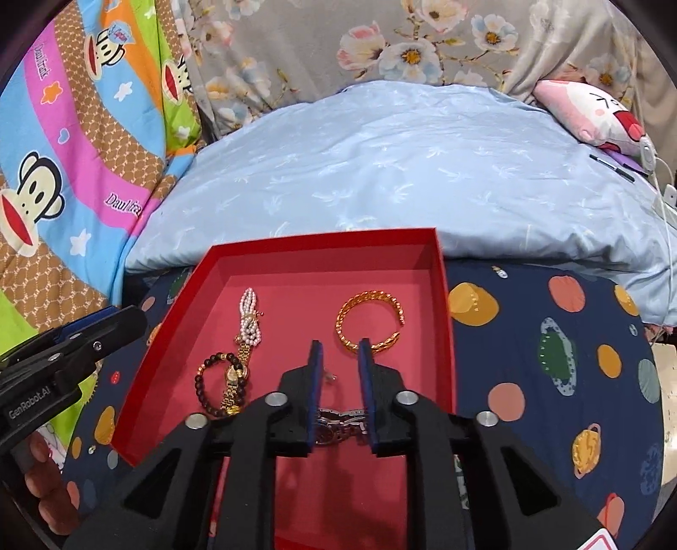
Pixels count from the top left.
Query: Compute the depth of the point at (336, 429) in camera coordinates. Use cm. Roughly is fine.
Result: 15 centimetres
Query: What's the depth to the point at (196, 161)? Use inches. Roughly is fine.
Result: 25 inches
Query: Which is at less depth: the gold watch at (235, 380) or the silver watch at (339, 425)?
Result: the silver watch
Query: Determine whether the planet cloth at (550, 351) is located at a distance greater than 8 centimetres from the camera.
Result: yes
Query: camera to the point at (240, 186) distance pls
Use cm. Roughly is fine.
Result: 40 centimetres
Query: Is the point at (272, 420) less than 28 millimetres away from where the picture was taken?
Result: no
